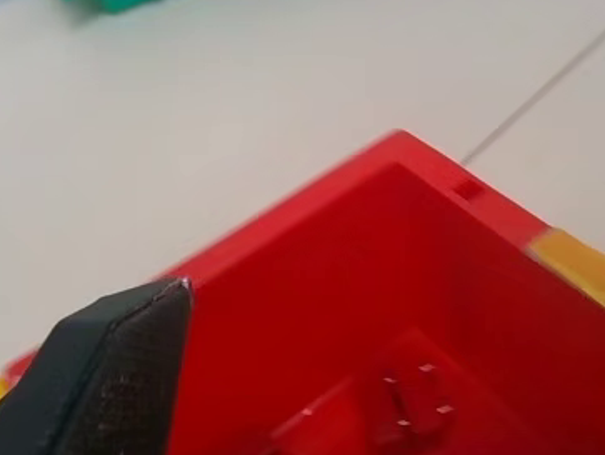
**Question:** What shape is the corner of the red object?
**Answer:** It is roughly a right-angled corner, slightly rounded at the tip.

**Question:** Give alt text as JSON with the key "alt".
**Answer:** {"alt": "Blurry close-up looking into a red box on a pale surface, with a dark gripper finger at the lower left."}

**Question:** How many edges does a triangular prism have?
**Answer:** Nine edges

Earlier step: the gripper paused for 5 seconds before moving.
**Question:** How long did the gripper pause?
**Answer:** It paused for 5 seconds.

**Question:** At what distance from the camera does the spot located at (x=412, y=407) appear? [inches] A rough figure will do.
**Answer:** 8 inches, roughly.

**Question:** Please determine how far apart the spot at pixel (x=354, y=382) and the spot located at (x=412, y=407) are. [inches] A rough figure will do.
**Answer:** ~1 inch

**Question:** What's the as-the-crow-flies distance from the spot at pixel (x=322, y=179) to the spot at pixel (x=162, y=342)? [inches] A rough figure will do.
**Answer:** That's roughly 4 inches.

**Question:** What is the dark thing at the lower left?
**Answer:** It looks like a finger of the gripper.

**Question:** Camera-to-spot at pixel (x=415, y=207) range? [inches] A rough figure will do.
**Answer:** I'd estimate 7 inches.

